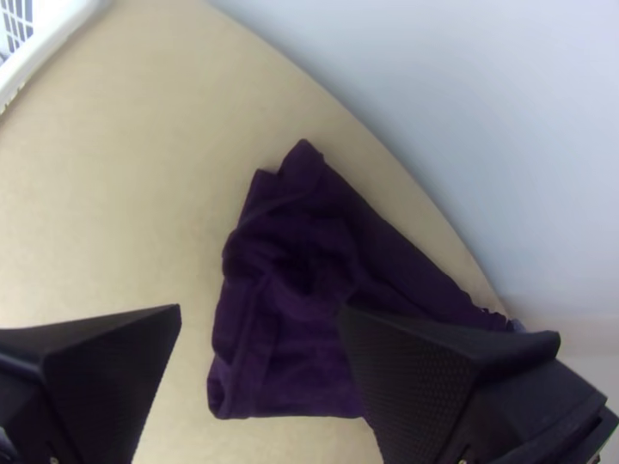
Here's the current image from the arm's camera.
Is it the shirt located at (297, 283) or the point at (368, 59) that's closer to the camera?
shirt located at (297, 283)
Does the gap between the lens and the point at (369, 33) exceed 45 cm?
No.
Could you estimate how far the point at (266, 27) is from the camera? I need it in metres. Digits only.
0.341
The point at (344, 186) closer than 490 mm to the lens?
Yes.
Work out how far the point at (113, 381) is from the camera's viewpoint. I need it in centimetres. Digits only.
5.4
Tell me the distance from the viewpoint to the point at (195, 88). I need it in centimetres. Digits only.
20.4
